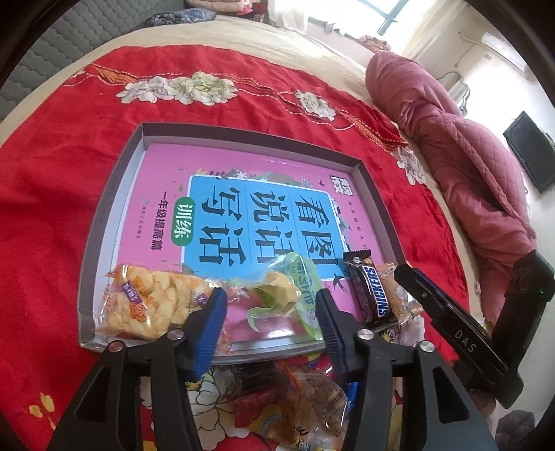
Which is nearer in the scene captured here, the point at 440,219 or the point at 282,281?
the point at 282,281

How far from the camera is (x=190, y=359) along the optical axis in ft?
0.225

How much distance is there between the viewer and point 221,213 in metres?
0.199

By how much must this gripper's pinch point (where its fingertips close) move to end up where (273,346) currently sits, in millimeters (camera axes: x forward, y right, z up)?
(25, 0, -52)

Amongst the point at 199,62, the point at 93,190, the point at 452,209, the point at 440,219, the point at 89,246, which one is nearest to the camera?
the point at 89,246

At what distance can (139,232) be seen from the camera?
0.161 metres

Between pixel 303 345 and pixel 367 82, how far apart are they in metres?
0.852

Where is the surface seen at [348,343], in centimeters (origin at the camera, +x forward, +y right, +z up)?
(7.4, 3.0, -4.2)

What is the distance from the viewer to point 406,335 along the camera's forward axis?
0.672ft

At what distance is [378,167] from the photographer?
33.7 centimetres

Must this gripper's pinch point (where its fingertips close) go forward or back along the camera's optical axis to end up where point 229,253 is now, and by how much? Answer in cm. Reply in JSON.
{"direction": "forward", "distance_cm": 5.3}

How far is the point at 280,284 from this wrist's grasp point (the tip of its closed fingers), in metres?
0.020

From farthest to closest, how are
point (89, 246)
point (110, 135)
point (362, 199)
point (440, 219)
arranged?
1. point (440, 219)
2. point (362, 199)
3. point (110, 135)
4. point (89, 246)

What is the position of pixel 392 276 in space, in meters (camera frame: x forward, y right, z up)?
(0.202, 0.128, -0.041)

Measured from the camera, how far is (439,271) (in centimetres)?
30.8

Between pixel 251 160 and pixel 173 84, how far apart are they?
0.228 m

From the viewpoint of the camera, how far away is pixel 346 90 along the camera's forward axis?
568 millimetres

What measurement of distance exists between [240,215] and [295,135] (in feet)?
0.570

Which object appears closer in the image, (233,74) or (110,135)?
(110,135)

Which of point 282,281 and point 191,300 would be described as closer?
point 191,300

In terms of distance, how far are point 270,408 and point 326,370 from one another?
0.054m

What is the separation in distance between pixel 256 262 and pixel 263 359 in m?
0.086

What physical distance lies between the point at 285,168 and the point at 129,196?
0.610 feet

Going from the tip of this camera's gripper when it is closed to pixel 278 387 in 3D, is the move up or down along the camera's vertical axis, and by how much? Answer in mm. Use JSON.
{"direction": "down", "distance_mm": 72}

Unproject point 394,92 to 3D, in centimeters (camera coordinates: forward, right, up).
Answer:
(49.9, 39.8, 47.8)

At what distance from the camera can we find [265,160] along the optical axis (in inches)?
10.08

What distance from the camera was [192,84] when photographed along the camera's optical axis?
0.286 metres
